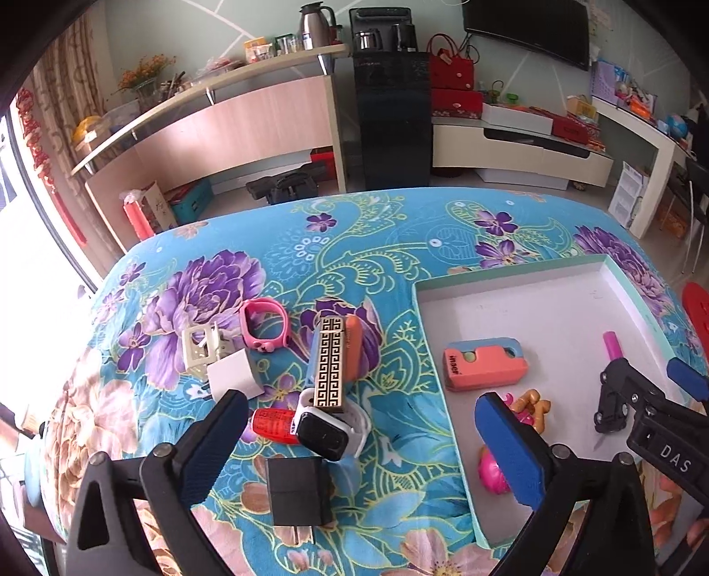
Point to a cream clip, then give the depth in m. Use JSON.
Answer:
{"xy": [202, 348], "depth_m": 0.238}

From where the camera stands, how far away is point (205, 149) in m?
1.113

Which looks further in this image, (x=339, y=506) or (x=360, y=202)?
(x=360, y=202)

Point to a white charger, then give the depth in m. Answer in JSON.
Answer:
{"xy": [233, 375], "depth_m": 0.210}

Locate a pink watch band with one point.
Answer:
(264, 324)

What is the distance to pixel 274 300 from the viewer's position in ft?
0.884

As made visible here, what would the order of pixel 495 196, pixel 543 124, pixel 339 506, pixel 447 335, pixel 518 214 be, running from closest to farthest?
pixel 339 506
pixel 447 335
pixel 518 214
pixel 495 196
pixel 543 124

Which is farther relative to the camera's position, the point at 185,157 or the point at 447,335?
the point at 185,157

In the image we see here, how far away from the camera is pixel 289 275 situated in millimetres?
308

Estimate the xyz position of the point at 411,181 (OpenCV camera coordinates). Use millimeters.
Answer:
(255, -642, 1207)

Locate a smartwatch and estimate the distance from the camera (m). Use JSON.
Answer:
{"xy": [326, 432], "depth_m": 0.164}

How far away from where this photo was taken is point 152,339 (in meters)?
0.269

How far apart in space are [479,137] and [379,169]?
0.531 m

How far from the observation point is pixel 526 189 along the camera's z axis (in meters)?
1.250

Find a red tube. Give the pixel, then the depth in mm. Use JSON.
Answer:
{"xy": [273, 426], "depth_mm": 186}

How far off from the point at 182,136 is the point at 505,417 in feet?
5.579

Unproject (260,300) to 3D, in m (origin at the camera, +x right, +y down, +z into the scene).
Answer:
(-0.103, -0.012, 0.270)

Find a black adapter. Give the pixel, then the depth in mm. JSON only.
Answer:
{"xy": [297, 492], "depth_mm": 148}

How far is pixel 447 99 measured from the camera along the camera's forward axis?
101.6 cm

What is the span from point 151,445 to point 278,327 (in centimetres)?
18.9

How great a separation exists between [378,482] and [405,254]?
24.2 centimetres

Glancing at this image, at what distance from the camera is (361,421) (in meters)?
0.186

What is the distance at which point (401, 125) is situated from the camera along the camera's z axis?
0.990 meters
